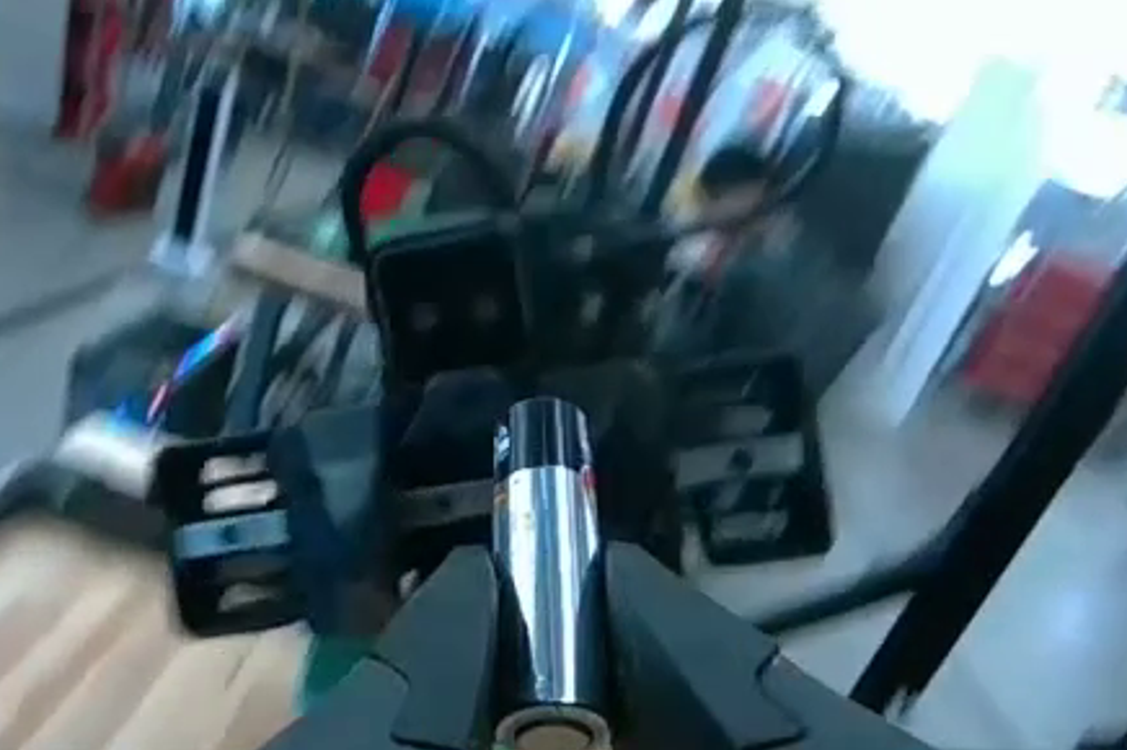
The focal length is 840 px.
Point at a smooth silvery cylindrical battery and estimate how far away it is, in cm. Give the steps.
Pixel: (544, 539)
Endpoints: (505, 578), (596, 577)
Size in the image = √((596 − 505)² + (578 − 577)²) = 91 px
Real size ≈ 1.0 cm
Depth = focal length × real size ÷ size in the image = 840 × 1.0 ÷ 91 = 9.2 cm
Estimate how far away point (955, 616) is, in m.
0.63
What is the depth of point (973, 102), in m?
4.19
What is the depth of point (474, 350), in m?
0.25
